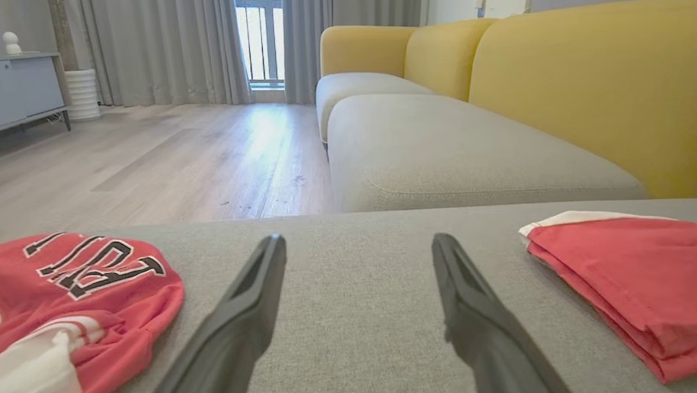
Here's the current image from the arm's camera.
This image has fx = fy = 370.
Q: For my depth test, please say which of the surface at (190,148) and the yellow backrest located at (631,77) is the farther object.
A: the surface at (190,148)
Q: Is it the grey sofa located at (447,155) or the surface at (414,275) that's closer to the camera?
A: the surface at (414,275)
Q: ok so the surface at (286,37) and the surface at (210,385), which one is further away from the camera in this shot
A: the surface at (286,37)
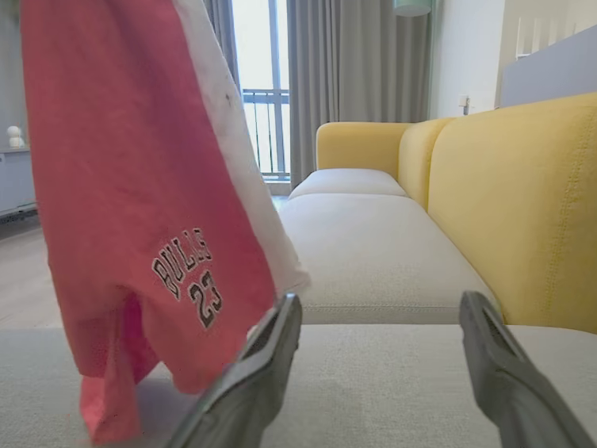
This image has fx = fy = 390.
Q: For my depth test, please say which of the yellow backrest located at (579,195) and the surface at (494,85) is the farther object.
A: the surface at (494,85)
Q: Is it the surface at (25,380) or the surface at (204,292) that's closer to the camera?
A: the surface at (204,292)
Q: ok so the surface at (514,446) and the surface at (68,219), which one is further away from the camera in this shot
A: the surface at (68,219)
